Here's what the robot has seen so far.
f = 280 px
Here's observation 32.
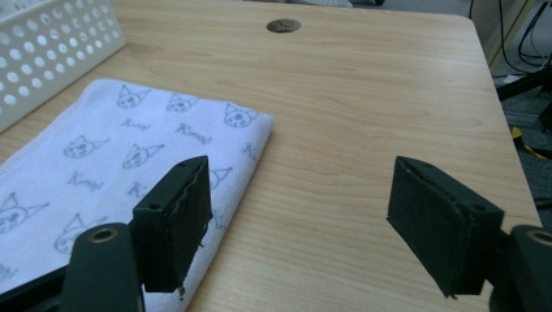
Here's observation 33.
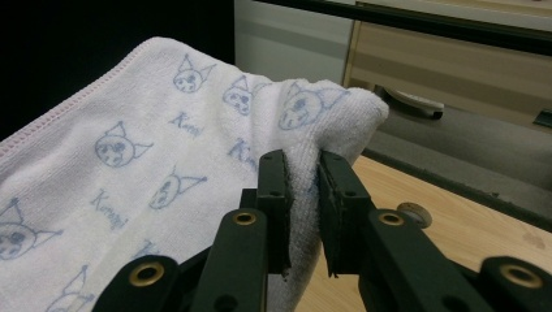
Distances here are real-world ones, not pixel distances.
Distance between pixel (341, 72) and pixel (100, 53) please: around 1.052 meters
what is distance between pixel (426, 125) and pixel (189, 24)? around 1.412 meters
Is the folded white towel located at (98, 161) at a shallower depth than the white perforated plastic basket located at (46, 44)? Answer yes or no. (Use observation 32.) yes
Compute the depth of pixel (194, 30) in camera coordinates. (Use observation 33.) around 1.271 meters
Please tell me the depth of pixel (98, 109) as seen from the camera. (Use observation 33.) around 0.152 meters
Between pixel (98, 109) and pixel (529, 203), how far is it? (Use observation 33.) around 1.645 meters
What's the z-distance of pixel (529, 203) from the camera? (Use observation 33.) around 1.238 meters
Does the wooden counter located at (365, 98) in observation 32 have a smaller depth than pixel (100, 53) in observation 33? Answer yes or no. yes
